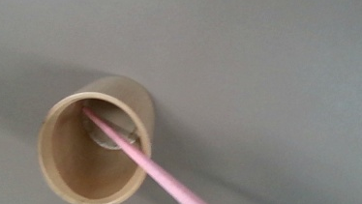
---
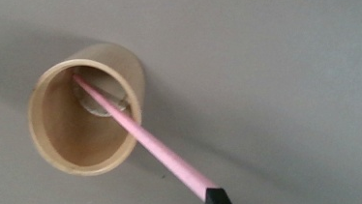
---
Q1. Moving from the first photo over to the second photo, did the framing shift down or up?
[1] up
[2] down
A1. 2

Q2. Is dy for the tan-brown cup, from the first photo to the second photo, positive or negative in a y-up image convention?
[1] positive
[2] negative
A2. 1

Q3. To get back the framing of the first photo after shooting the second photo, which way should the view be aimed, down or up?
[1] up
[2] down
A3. 1

